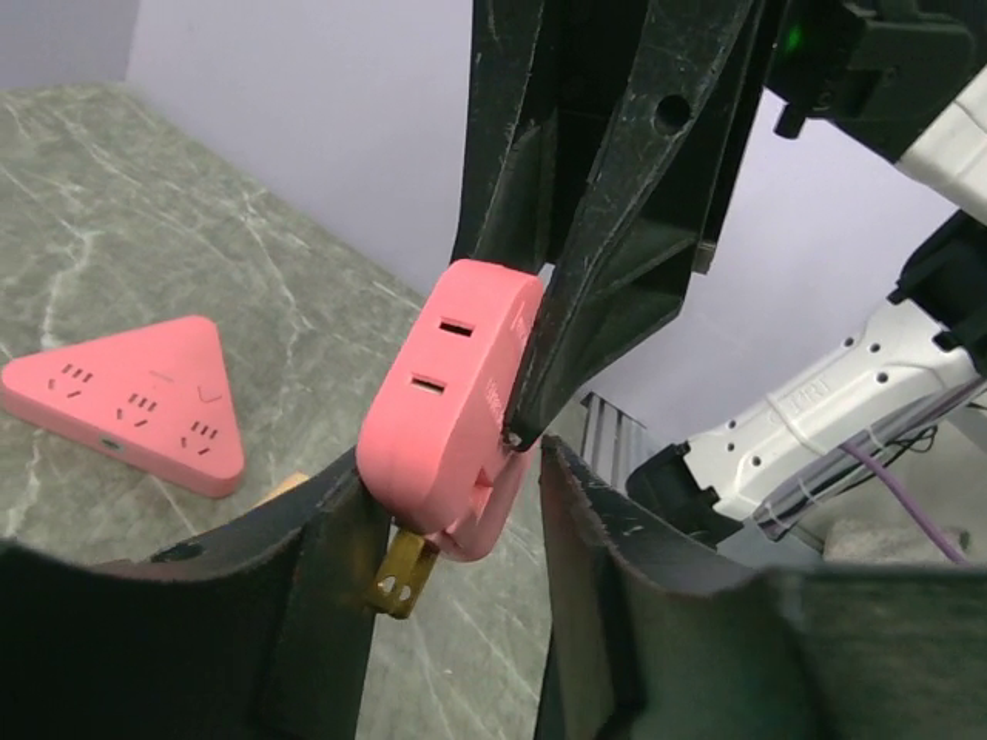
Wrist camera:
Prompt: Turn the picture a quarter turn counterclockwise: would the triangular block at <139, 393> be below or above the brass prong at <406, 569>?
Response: below

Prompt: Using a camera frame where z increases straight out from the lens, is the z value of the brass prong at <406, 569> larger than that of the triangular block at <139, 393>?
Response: no

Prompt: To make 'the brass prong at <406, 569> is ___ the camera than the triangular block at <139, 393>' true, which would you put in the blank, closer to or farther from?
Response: closer to

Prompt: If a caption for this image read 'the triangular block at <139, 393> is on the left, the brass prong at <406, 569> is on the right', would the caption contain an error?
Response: no

